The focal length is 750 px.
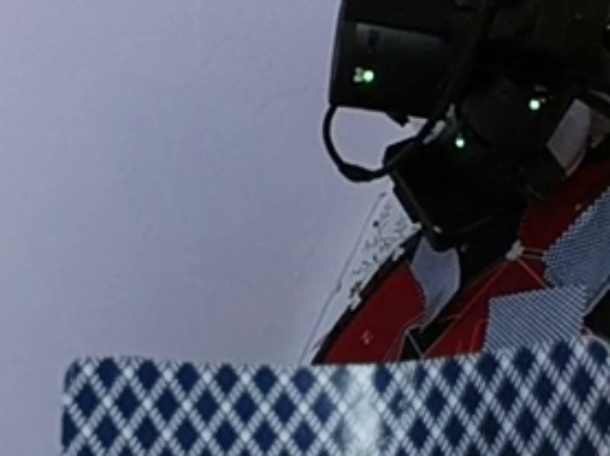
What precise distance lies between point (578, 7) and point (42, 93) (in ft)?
1.53

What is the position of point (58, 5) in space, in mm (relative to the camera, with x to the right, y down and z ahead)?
(-222, -204, 634)

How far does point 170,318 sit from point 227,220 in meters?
0.11

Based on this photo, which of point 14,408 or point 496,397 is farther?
point 14,408

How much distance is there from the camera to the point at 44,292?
23.43 inches

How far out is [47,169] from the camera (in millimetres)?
611

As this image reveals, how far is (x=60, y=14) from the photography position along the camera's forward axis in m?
0.63

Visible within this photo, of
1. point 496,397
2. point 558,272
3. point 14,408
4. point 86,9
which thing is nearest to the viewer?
point 496,397

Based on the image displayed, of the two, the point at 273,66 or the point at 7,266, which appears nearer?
the point at 7,266

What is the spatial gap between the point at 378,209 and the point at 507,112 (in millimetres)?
398

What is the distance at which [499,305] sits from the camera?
50.2 centimetres

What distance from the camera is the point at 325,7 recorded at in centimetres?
77.7

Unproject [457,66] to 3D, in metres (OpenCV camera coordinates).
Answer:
(0.071, -0.076, 0.342)

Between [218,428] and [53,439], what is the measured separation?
57.0 cm

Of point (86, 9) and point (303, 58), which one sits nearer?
point (86, 9)

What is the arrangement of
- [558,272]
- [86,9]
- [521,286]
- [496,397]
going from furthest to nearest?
[86,9], [521,286], [558,272], [496,397]

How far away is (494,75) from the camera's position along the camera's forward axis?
35.5 centimetres

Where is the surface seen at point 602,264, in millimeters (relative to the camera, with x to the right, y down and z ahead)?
(187, 21, 445)

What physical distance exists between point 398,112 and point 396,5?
0.05 metres

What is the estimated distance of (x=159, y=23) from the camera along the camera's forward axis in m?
0.68

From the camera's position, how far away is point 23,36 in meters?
0.62

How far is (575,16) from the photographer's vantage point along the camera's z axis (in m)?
0.31

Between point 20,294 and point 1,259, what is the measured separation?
0.03 meters
